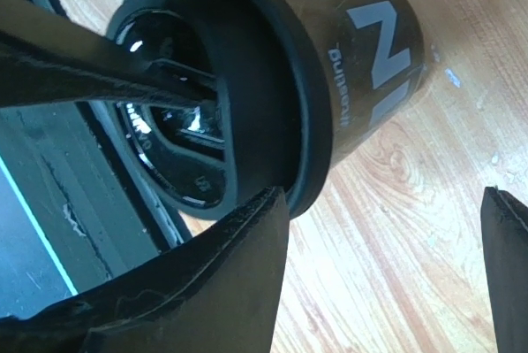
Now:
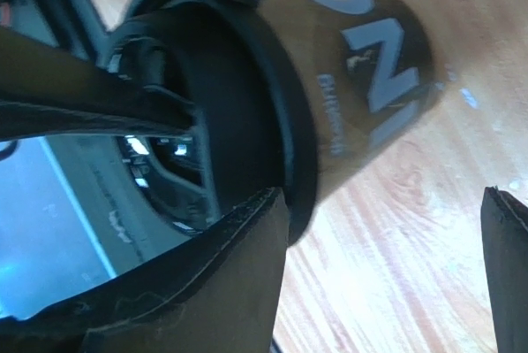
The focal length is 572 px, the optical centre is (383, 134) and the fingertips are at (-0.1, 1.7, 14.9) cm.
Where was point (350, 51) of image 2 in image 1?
[354, 30]
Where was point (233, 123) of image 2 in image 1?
[253, 94]
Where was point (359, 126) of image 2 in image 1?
[363, 100]
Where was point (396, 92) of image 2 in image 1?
[393, 71]
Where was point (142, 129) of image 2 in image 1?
[162, 99]
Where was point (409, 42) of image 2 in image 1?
[402, 23]
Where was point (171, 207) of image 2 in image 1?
[177, 184]
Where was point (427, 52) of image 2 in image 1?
[418, 34]
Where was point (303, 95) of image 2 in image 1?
[320, 67]
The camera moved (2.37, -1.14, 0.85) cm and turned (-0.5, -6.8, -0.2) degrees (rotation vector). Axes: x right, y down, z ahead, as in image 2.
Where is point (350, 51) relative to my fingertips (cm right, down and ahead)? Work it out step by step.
In image 1: (354, 30)
Lens distortion: small
Corrected for the turn = (354, 30) rotated by (0.5, 6.8, 0.2) degrees = (422, 25)
Shift in x = 422 - 350 = 72 px
Pixels from centre = 422 - 383 = 39 px
Depth = (focal length * move right - pixels from centre * move ahead) / shift = (572 * 2.37 - 39 * 0.85) / 72 = (1355.64 - 33.15) / 72 = 1322.49 / 72 = 18.4 cm
Right of the camera = (x - centre x) * depth / focal length = (350 - 383) * 18.4 / 572 = -1.1 cm
Down from the camera = (y - centre y) * depth / focal length = (51 - 134) * 18.4 / 572 = -2.7 cm
Offset = (right, down, depth) - fingertips = (-1.1, -2.7, 18.4) - (-0.1, 1.7, 14.9) = (-1.0, -4.4, 3.5) cm
Is that point where the fingertips would close? no
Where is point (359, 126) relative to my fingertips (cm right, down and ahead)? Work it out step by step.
In image 1: (363, 100)
Lens distortion: small
Corrected for the turn = (363, 100) rotated by (0.5, 6.8, 0.2) degrees = (431, 95)
Shift in x = 431 - 359 = 72 px
Pixels from centre = 431 - 383 = 48 px
Depth = (focal length * move right - pixels from centre * move ahead) / shift = (572 * 2.37 - 48 * 0.85) / 72 = (1355.64 - 40.8) / 72 = 1314.84 / 72 = 18.3 cm
Right of the camera = (x - centre x) * depth / focal length = (359 - 383) * 18.3 / 572 = -0.8 cm
Down from the camera = (y - centre y) * depth / focal length = (126 - 134) * 18.3 / 572 = -0.3 cm
Offset = (right, down, depth) - fingertips = (-0.8, -0.3, 18.3) - (-0.1, 1.7, 14.9) = (-0.7, -2.0, 3.4) cm
Is that point where the fingertips would close? no
